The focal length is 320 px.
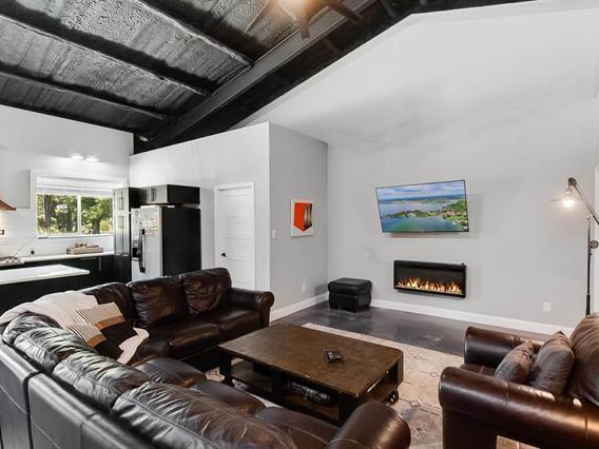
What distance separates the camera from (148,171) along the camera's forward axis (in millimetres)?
6831

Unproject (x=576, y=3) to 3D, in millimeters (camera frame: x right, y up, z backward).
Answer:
(2471, 1972, -2793)

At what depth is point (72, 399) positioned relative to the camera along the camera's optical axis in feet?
4.17

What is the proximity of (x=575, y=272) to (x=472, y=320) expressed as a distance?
142 cm

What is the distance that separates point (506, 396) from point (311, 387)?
1310 mm

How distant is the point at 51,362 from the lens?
4.83ft

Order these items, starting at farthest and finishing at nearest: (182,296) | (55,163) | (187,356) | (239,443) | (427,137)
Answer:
(55,163)
(427,137)
(182,296)
(187,356)
(239,443)

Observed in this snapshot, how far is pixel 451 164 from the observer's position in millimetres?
4877

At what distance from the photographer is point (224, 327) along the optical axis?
3.34 metres

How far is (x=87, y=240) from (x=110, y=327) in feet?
15.9

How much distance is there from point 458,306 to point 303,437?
13.5 feet

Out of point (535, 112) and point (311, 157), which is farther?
point (311, 157)

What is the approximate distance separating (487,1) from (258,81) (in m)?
3.11

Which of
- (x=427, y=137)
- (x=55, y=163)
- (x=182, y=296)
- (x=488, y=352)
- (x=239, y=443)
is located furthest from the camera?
(x=55, y=163)

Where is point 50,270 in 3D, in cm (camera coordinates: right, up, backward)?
(-319, -59, -411)

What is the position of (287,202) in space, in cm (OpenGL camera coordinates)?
(-20, 36, -525)

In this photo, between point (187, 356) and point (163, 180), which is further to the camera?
point (163, 180)

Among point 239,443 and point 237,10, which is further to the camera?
point 237,10

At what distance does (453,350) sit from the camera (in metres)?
3.66

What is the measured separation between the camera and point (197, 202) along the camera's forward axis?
234 inches

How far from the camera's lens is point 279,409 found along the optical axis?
5.81 feet

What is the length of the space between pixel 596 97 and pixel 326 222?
165 inches

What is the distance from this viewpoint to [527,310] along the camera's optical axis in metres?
4.29
